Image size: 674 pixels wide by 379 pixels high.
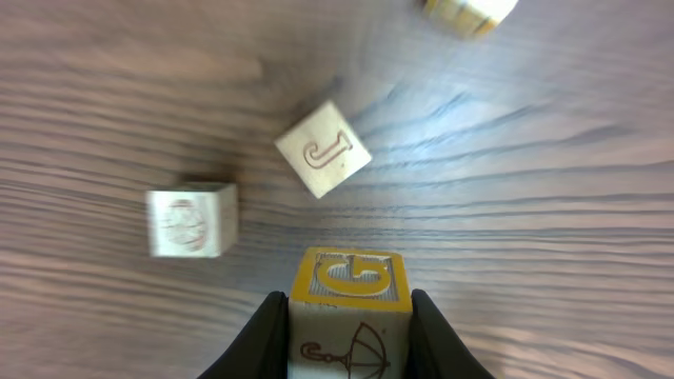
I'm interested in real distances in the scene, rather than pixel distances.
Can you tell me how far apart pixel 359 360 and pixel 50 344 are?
21.0 centimetres

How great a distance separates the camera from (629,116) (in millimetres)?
167

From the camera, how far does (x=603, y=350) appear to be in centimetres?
19.0

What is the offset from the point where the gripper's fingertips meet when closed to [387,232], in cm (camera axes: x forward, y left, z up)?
(8.5, -2.6, 1.2)

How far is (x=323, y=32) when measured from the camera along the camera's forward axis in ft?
0.54

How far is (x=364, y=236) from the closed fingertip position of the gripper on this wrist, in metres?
0.09

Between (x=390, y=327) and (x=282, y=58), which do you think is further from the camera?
(x=282, y=58)

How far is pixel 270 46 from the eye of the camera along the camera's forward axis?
0.17 m

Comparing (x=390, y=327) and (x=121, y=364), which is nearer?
(x=390, y=327)

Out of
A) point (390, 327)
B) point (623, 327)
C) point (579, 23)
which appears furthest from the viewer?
point (623, 327)

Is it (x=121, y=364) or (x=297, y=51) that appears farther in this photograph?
(x=121, y=364)

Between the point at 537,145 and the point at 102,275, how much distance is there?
0.791 ft

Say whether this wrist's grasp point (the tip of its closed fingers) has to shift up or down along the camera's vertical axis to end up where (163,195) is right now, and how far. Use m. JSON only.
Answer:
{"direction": "up", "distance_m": 0.032}

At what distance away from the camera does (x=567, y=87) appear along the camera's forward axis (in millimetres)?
165

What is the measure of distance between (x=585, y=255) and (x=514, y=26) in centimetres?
12.3

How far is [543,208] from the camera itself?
176 millimetres

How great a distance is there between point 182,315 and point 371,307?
15.1 cm

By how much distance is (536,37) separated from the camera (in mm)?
162

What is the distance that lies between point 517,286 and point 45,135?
0.856ft

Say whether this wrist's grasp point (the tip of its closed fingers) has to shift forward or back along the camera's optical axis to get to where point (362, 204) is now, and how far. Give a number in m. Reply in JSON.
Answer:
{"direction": "forward", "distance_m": 0.083}

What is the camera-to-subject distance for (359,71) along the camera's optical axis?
0.546ft

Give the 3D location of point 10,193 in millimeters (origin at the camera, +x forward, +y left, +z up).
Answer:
(180, 175, -2)

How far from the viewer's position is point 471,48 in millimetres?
163

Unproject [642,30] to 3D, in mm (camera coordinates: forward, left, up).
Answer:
(160, -144, 76)

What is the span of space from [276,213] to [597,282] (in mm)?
176

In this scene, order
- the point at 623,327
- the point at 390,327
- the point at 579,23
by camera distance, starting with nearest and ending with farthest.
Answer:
1. the point at 390,327
2. the point at 579,23
3. the point at 623,327

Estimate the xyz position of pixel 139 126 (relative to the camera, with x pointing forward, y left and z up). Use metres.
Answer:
(0.173, 0.101, 0.032)
